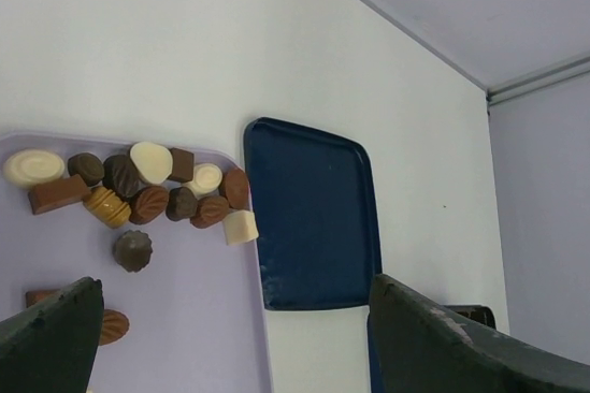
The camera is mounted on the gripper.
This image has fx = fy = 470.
Between the lilac tray at pixel (181, 379) and the image centre, which has the larger pixel x-coordinate, the centre or the object? Answer: the centre
Suppose the dark oval chocolate at pixel (120, 171) gets flicked horizontally so it crosses the whole picture before leaving. Does it go left or right? Answer: right
